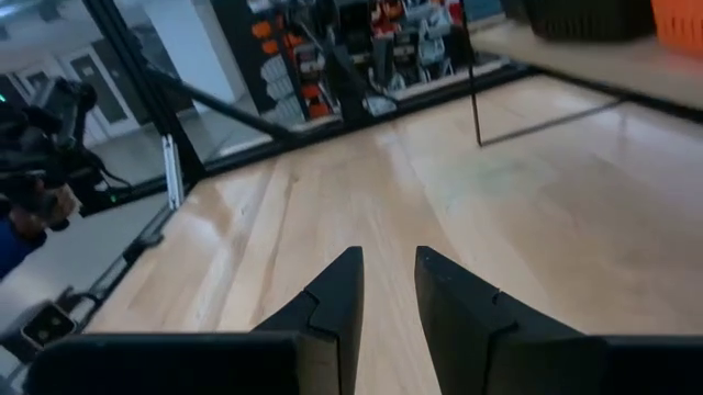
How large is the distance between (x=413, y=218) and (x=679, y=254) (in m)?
0.221

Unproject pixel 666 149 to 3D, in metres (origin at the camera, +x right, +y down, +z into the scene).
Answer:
(0.320, -0.051, 0.361)

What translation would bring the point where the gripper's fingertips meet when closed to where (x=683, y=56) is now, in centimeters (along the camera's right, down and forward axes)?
(15.9, -9.2, 7.2)

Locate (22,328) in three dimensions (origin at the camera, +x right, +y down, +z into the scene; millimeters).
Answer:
(-326, 127, 349)

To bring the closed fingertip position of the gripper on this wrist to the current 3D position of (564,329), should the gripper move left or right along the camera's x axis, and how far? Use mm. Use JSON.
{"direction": "right", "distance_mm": 25}

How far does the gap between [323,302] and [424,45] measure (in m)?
2.279

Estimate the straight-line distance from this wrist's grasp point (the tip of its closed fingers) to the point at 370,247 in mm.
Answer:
269

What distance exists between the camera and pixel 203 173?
0.755 m

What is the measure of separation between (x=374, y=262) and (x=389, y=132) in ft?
1.192

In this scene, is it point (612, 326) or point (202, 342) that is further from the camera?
point (612, 326)

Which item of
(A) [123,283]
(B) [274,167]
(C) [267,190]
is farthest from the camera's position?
(B) [274,167]

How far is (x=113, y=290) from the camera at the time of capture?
1.537 ft

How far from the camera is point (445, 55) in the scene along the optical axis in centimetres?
214.0

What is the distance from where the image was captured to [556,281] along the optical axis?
0.877 ft

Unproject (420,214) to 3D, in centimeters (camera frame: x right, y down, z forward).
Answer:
(7.5, 1.6, 39.9)

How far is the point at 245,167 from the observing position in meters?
0.746

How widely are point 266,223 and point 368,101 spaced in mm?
383

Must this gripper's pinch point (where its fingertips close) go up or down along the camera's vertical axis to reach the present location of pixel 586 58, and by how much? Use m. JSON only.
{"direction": "up", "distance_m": 0.110}

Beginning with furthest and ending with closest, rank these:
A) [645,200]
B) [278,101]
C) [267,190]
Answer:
[278,101] → [267,190] → [645,200]

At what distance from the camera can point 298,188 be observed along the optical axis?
56.9cm

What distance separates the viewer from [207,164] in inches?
30.53

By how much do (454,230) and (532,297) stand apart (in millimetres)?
107

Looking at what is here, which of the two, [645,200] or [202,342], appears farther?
[645,200]

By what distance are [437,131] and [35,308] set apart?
1.872 ft

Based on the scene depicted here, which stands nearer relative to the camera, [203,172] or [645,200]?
[645,200]

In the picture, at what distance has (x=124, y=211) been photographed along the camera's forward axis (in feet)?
2.453

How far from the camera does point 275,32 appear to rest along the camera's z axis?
8.268 feet
